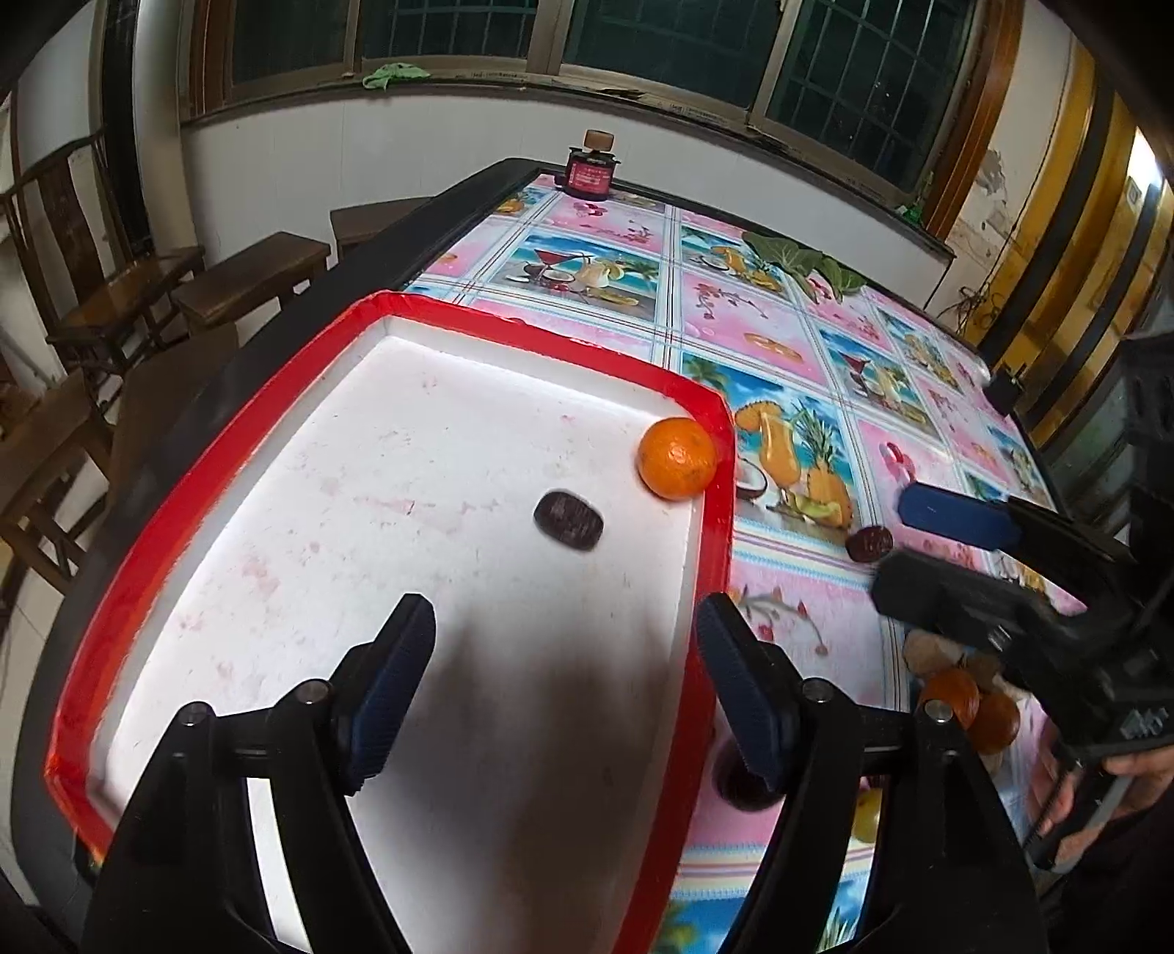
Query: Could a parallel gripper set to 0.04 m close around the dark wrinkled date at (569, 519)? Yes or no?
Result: Yes.
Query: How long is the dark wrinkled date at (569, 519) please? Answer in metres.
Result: That's around 0.027 m.
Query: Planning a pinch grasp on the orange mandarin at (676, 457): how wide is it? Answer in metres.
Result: Roughly 0.036 m.
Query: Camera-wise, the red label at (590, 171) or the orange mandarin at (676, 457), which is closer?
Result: I'd say the orange mandarin.
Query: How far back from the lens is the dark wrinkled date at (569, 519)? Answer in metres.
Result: I'd say 0.170 m.
